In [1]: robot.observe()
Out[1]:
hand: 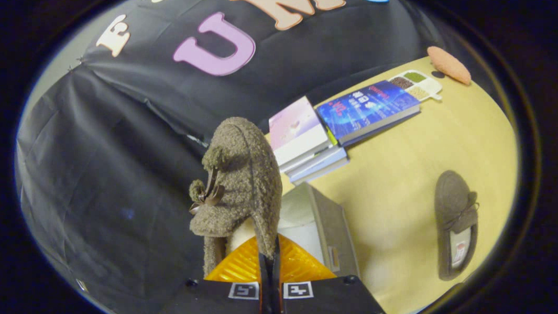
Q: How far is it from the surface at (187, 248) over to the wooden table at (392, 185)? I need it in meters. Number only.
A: 0.773
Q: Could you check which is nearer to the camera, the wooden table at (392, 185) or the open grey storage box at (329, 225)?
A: open grey storage box
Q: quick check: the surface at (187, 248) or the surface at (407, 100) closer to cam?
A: surface at (407, 100)
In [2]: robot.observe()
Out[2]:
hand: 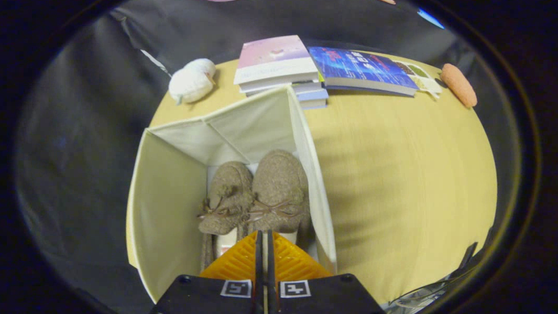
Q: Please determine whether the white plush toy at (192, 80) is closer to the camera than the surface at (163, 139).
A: no
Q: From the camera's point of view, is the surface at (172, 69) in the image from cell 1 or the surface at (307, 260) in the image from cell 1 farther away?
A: surface at (172, 69) in the image from cell 1
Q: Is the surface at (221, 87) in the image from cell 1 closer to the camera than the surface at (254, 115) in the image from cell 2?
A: no
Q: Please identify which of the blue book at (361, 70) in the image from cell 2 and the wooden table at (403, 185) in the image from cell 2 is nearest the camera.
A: wooden table
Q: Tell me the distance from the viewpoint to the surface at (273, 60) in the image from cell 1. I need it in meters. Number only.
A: 0.616
